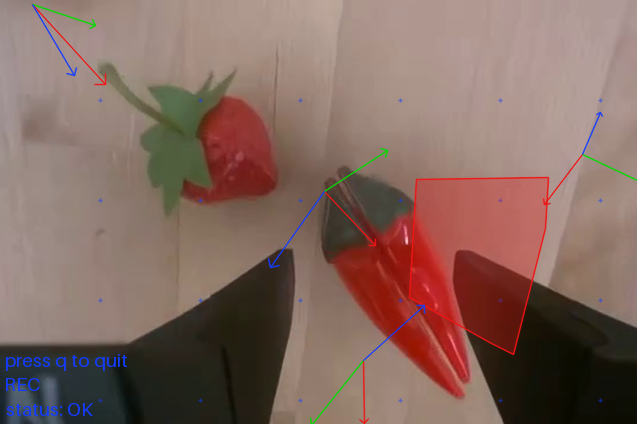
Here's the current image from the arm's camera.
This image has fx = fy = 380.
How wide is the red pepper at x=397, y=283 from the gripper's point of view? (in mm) 28 mm.
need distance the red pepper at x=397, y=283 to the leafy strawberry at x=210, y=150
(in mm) 64 mm.
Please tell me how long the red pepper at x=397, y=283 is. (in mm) 77 mm.
